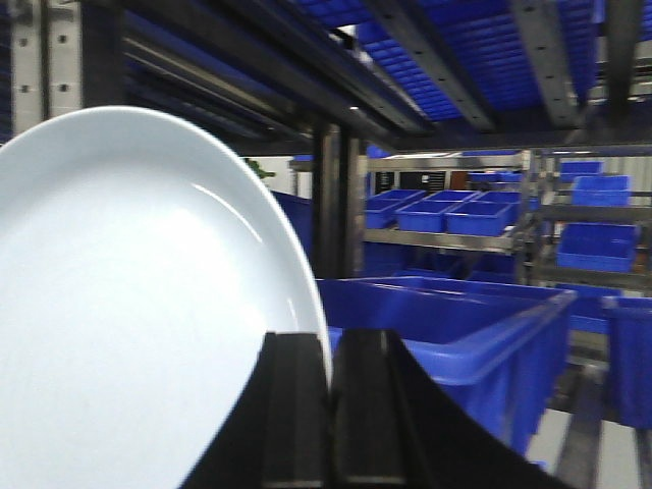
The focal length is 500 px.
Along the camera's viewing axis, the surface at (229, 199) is 17 cm out.
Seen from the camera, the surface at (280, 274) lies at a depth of 16 cm.
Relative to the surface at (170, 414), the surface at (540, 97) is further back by 71 cm.
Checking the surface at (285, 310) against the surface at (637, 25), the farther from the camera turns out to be the surface at (637, 25).
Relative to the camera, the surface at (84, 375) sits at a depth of 18 cm.
